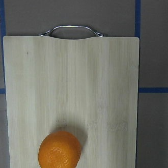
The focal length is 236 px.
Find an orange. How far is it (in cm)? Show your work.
Position in the image: (59, 153)
Edges: (39, 147), (80, 157)
Size in the image = √((80 - 39)² + (157 - 147)²) = 42 px
Actual size ≈ 7.2 cm
Distance from the camera = focal length · actual size / size in the image = 236 · 7.2 / 42 = 40.5 cm
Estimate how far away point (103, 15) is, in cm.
41.6
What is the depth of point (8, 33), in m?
0.422
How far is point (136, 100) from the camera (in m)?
0.436
